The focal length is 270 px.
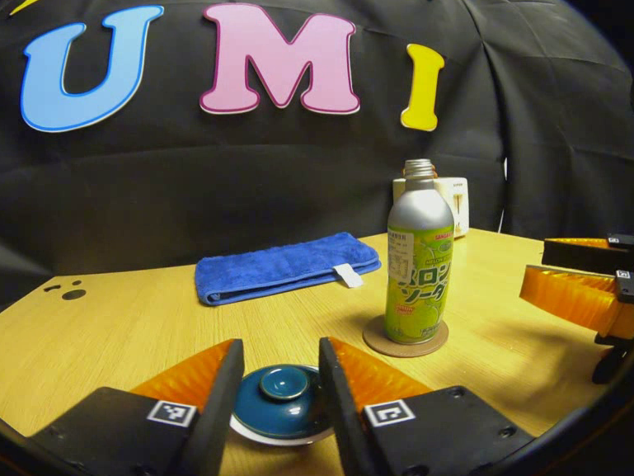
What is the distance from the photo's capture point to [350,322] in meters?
0.315

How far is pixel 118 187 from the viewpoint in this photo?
40.4cm

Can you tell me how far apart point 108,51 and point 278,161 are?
1.541 ft

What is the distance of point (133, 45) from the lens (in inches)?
10.85

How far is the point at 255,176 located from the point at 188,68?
0.985ft

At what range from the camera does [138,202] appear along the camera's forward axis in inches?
17.31

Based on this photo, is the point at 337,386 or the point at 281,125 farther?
the point at 281,125

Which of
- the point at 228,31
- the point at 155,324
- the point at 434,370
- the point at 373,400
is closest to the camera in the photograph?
the point at 373,400

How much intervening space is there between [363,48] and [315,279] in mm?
624

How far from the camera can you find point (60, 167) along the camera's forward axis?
31.5 centimetres

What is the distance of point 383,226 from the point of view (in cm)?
75.7

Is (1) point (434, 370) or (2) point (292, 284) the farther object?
(2) point (292, 284)

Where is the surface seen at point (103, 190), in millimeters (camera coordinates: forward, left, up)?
(390, 420, 102)

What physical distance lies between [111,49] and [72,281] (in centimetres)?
58.2

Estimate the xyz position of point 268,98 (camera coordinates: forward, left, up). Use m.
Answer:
(0.467, 0.092, 0.326)

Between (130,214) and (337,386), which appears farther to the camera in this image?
(130,214)

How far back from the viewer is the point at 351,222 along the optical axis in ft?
2.296

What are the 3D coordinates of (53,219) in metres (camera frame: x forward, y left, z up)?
(0.346, 0.552, 0.033)

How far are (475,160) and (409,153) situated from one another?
29.3 cm

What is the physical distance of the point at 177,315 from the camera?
0.335m

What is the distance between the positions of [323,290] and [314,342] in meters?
0.149

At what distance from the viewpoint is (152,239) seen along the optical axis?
0.488 meters

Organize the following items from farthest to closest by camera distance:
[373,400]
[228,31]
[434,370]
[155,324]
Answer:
[228,31], [155,324], [434,370], [373,400]
